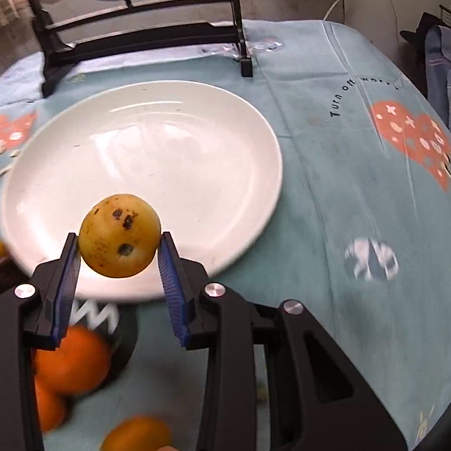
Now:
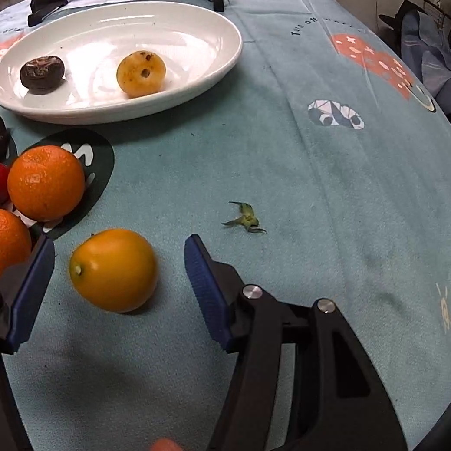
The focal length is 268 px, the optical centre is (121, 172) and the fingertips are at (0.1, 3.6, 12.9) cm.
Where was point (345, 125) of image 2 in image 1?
[379, 278]
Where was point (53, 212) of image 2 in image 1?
[83, 392]
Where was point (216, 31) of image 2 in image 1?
[249, 133]
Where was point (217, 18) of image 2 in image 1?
[248, 111]
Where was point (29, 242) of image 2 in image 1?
[64, 410]
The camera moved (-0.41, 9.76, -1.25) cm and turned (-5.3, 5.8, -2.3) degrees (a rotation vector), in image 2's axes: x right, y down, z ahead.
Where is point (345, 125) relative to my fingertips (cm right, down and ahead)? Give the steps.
In image 1: (379, 278)
Lens distortion: too large to triangulate
Depth by eye ≈ 14.3 cm
Right of the camera ≈ 16.6 cm
Down from the camera ≈ -3.5 cm
From the fingertips = (right, down, depth) − fingertips = (16.6, -3.5, 14.3) − (0.1, 3.6, 12.9) = (16.5, -7.1, 1.4) cm
If I closed now, would that point be between the fingertips? no
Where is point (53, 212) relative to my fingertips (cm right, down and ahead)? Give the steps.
In image 1: (83, 392)
Lens distortion: too large to triangulate
Depth by eye ≈ 14.1 cm
Right of the camera ≈ -3.7 cm
Down from the camera ≈ 2.2 cm
From the fingertips = (right, down, depth) − fingertips = (-3.7, 2.2, 14.1) − (0.1, 3.6, 12.9) = (-3.8, -1.4, 1.2) cm
If I closed now, would that point be between the fingertips? no
